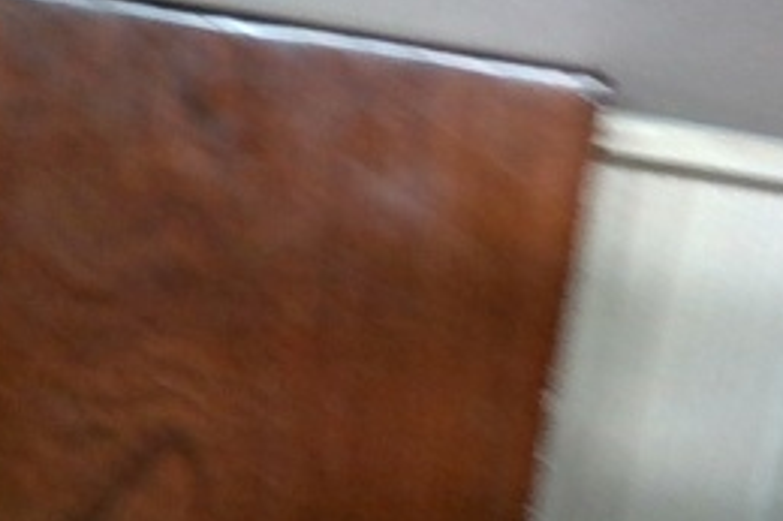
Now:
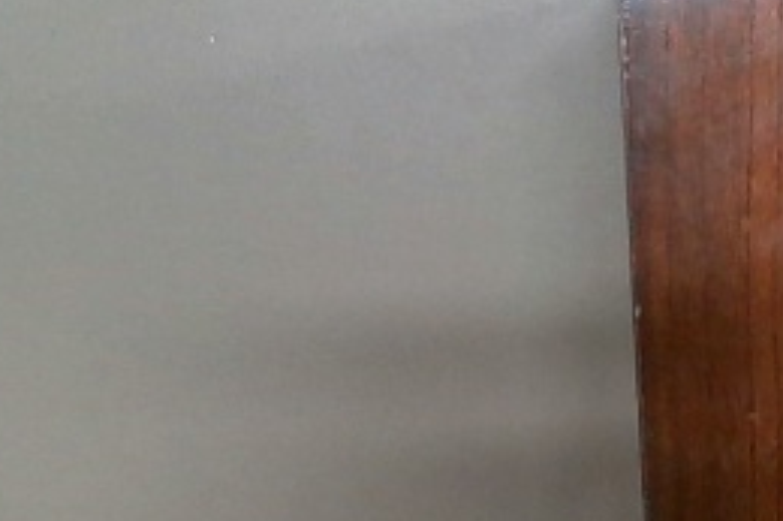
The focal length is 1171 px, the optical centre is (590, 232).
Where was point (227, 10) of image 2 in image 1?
out of view
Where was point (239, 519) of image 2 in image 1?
out of view
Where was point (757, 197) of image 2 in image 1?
out of view
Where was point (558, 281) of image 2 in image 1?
out of view
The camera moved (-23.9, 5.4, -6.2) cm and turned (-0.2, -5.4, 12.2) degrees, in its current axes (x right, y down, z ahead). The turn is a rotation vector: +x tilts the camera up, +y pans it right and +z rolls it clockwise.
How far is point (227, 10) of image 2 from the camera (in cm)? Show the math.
In image 1: out of view, so can't triangulate
Depth ~ 57.5 cm
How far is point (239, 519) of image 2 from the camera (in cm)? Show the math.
In image 1: out of view, so can't triangulate
Depth ~ 61.5 cm
